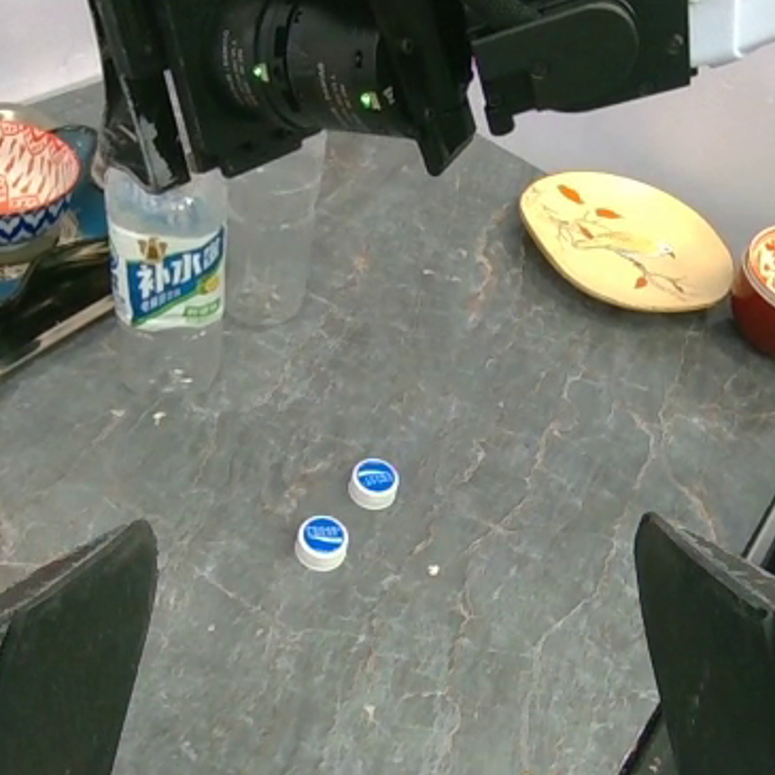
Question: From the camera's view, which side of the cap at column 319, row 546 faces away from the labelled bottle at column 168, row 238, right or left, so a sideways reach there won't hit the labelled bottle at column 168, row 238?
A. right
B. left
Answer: A.

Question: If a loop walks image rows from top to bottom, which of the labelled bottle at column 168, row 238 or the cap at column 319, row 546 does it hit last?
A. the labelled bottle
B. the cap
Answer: B.

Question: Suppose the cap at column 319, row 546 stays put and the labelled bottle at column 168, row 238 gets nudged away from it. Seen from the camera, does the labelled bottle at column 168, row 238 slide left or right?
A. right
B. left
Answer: B.

